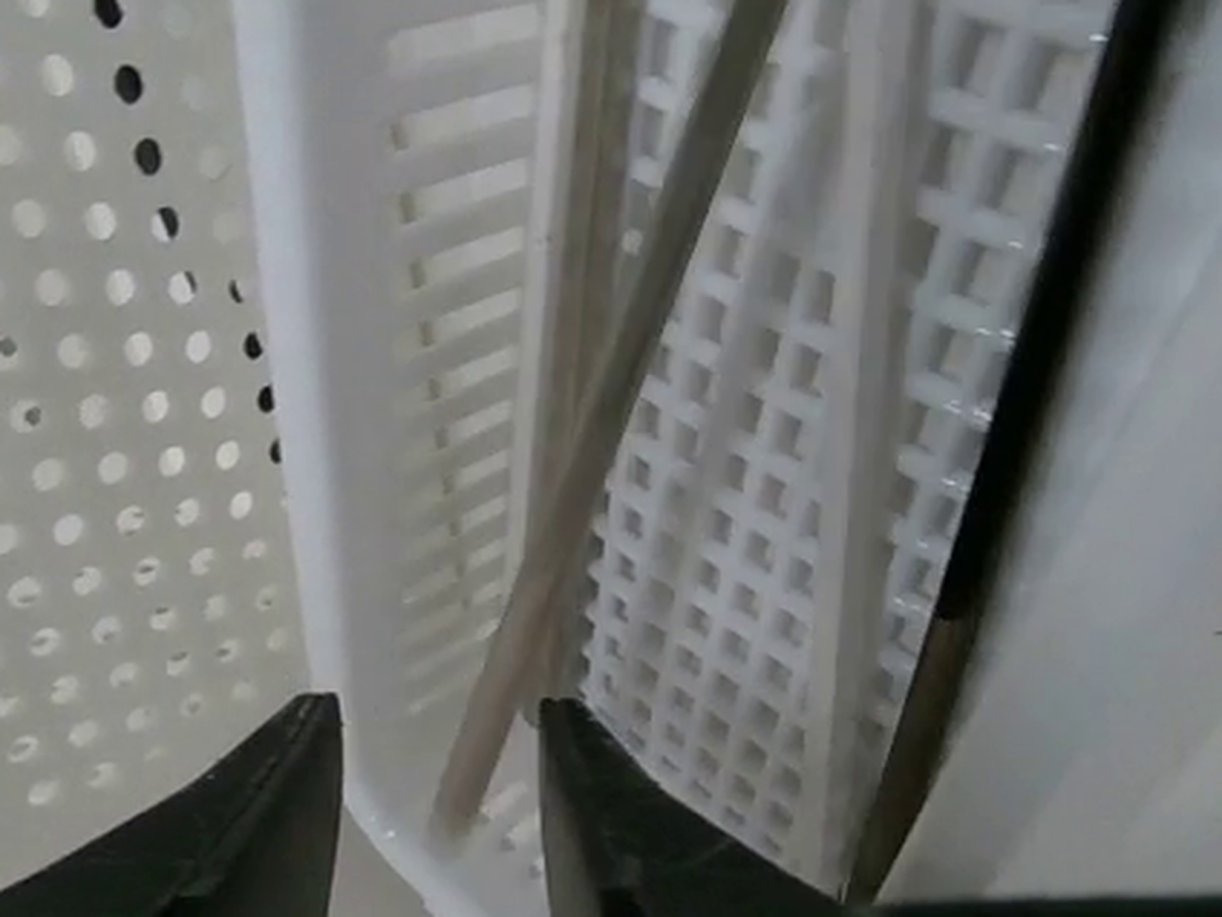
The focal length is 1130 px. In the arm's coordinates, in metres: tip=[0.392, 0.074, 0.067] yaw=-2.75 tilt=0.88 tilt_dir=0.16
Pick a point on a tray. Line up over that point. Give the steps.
Tray: at (407, 327)
Going straight down, the gripper lands at: (661, 577)
Offset right in the picture ≈ -0.029 m
Offset up in the picture ≈ 0.038 m
Picture right, in the arm's axes = (cos(yaw), sin(yaw)) = (cos(-2.75), sin(-2.75)) = (-0.924, -0.382)
Picture up, in the arm's axes = (-sin(yaw), cos(yaw)) = (0.382, -0.924)
Move = offset right × picture right + offset up × picture up = -0.029 × (-0.924, -0.382) + 0.038 × (0.382, -0.924) = (0.041, -0.024) m
Goal = tip + move = (0.392, 0.074) + (0.041, -0.024) = (0.433, 0.050) m
Distance to move = √(0.041² + (-0.024)²) = 0.048 m
Lined up before the move (within 0.02 m)? 0.048 ≥ 0.02, so no
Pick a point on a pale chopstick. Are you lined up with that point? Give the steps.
Pale chopstick: at (652, 327)
Going straight down, the gripper lands at: (661, 577)
Offset right in the picture ≈ -0.005 m
Offset up in the picture ≈ 0.040 m
Picture right, in the arm's axes = (cos(yaw), sin(yaw)) = (cos(-2.75), sin(-2.75)) = (-0.924, -0.382)
Picture up, in the arm's axes = (-sin(yaw), cos(yaw)) = (0.382, -0.924)
Move = offset right × picture right + offset up × picture up = -0.005 × (-0.924, -0.382) + 0.040 × (0.382, -0.924) = (0.020, -0.035) m
Goal = tip + move = (0.392, 0.074) + (0.020, -0.035) = (0.412, 0.039) m
Distance to move = √(0.020² + (-0.035)²) = 0.040 m
Lined up (within 0.02 m)? 0.040 ≥ 0.02, so no
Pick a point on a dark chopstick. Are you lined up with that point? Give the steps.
Dark chopstick: at (1036, 376)
Going straight down, the gripper lands at: (661, 577)
Offset right in the picture ≈ 0.043 m
Offset up in the picture ≈ 0.052 m
Picture right, in the arm's axes = (cos(yaw), sin(yaw)) = (cos(-2.75), sin(-2.75)) = (-0.924, -0.382)
Picture up, in the arm's axes = (-sin(yaw), cos(yaw)) = (0.382, -0.924)
Move = offset right × picture right + offset up × picture up = 0.043 × (-0.924, -0.382) + 0.052 × (0.382, -0.924) = (-0.020, -0.064) m
Goal = tip + move = (0.392, 0.074) + (-0.020, -0.064) = (0.372, 0.010) m
Distance to move = √((-0.020)² + (-0.064)²) = 0.067 m
Lined up (within 0.02 m)? 0.067 ≥ 0.02, so no
